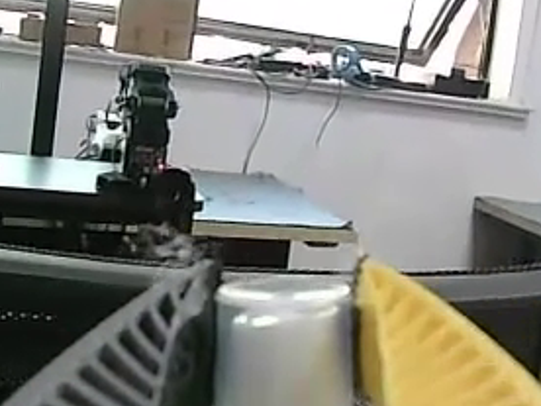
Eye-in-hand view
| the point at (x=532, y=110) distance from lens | 2.50 meters |
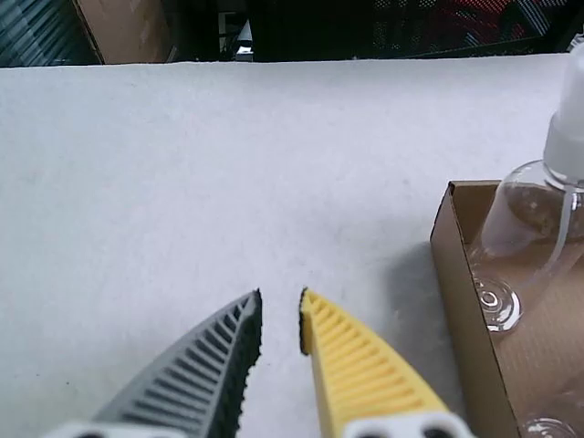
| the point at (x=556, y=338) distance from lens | 0.23 meters |
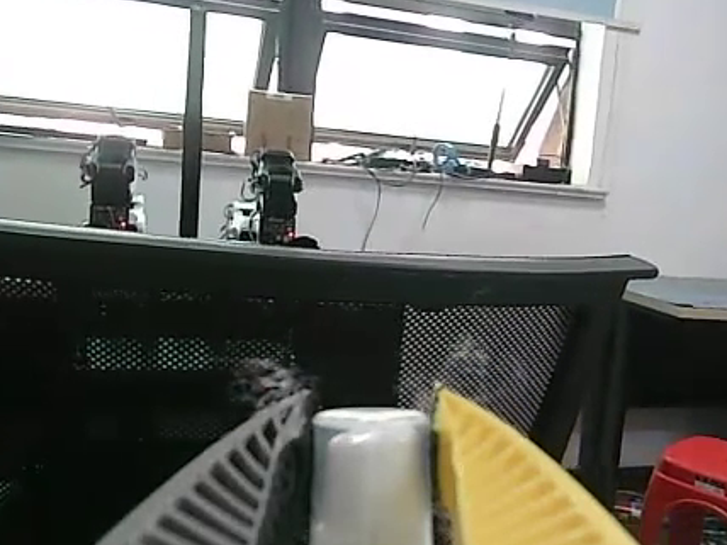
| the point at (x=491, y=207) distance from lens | 2.38 meters |
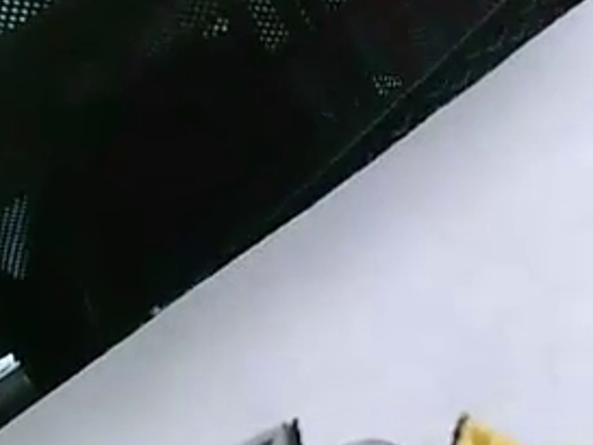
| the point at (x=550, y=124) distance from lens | 0.40 meters |
